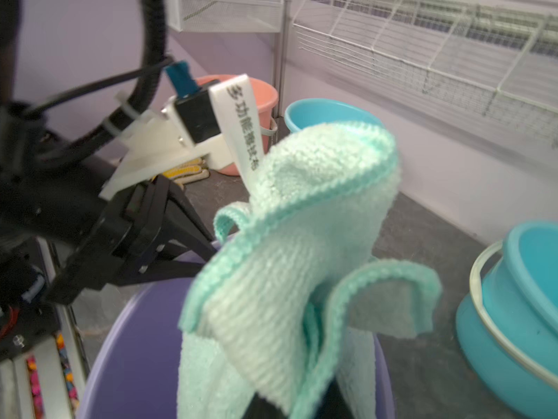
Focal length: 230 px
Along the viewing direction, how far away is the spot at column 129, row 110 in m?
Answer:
0.137 m
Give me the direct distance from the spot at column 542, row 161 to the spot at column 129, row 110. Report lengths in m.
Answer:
0.672 m
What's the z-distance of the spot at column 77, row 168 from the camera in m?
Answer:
0.155 m
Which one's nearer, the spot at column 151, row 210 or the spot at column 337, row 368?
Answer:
the spot at column 337, row 368
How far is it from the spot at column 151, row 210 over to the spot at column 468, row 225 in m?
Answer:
0.689 m
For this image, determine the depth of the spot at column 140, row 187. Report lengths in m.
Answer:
0.179 m
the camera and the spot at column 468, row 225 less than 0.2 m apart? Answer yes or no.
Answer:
no
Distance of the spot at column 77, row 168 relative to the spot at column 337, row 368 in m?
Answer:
0.181 m
